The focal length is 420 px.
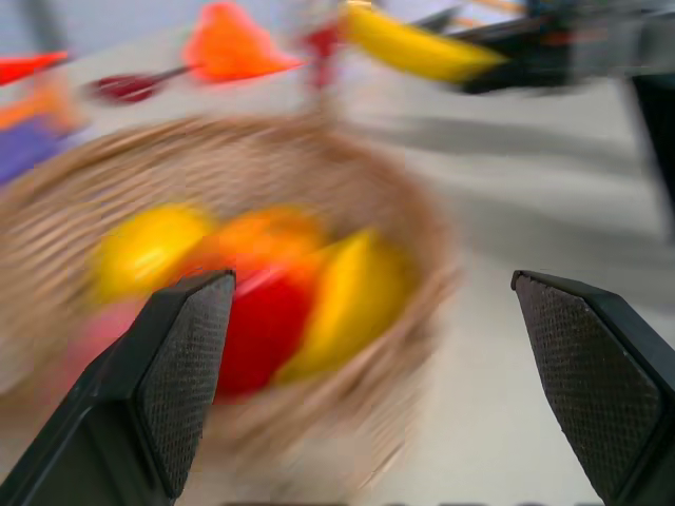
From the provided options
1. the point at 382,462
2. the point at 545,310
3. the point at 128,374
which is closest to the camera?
the point at 128,374

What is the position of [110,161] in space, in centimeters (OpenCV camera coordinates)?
(-12.1, -5.0, 22.1)

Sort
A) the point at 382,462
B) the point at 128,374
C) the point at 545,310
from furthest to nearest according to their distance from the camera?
1. the point at 382,462
2. the point at 545,310
3. the point at 128,374

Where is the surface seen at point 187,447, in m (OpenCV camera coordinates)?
(-0.027, 0.034, 0.073)

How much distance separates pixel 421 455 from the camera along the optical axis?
0.637 feet

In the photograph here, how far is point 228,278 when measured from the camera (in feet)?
0.34

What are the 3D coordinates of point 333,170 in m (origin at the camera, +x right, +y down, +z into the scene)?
(-0.002, -0.050, 0.245)

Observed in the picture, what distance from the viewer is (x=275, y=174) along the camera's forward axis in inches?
10.32

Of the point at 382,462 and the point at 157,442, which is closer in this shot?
the point at 157,442

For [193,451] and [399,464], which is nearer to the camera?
[193,451]

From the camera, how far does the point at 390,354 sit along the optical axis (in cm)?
12.3

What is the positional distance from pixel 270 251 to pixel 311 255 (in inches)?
0.91

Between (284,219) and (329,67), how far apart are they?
0.09m

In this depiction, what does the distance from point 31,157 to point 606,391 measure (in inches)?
13.40

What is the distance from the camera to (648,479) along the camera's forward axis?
6.1cm

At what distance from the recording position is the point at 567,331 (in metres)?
0.08

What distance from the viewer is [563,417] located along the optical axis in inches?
3.27

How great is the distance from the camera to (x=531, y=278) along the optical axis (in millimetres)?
95

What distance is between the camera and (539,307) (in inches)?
3.58

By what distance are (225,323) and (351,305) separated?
0.09 metres

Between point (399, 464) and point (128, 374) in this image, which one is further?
point (399, 464)

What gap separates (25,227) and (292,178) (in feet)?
0.46

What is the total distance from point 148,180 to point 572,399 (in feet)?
0.77
